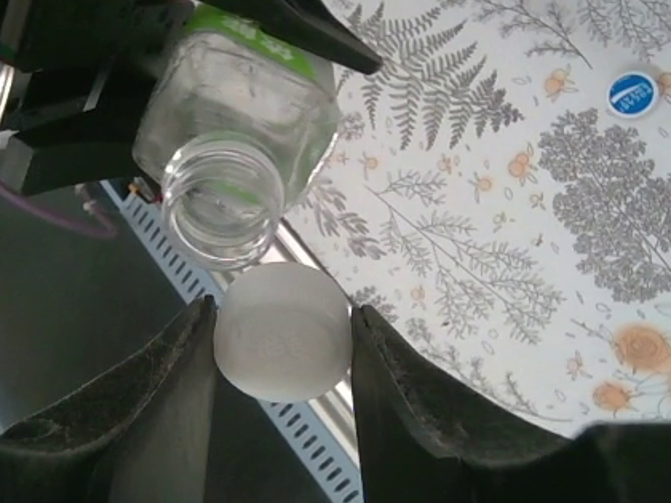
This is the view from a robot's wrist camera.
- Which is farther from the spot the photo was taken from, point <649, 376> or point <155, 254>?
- point <155, 254>
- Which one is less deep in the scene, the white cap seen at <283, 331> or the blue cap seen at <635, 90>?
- the white cap
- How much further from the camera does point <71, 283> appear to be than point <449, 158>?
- 196 mm
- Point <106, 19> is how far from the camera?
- 199 mm
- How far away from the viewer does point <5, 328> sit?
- 720 mm
